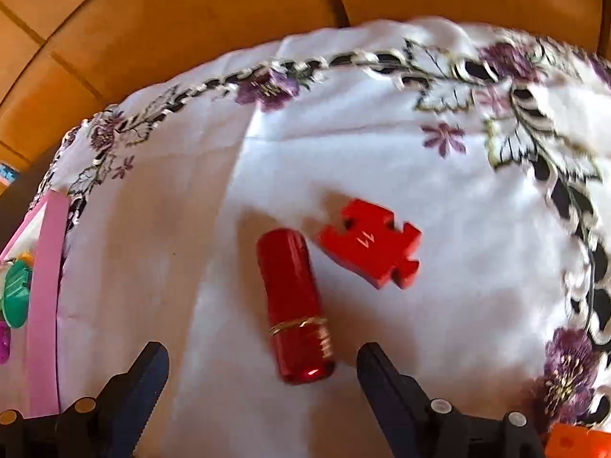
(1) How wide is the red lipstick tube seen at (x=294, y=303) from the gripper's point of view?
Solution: 2.3 centimeters
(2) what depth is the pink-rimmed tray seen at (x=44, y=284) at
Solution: 21.3 centimeters
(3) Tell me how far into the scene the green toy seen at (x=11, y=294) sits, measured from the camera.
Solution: 21.2 centimeters
